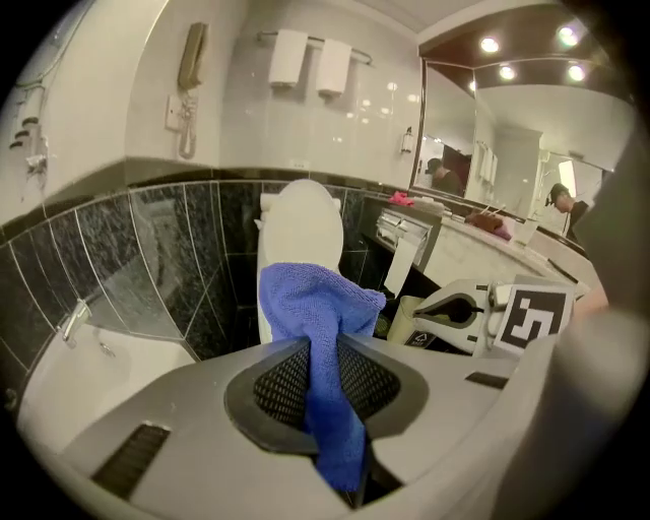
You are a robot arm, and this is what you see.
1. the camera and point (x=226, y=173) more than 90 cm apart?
No.
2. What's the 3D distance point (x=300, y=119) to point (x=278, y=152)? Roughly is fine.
20 cm.
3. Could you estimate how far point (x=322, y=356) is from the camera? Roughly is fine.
9 cm.
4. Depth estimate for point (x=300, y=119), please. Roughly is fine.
60 cm.
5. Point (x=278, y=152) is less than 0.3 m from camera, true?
No.
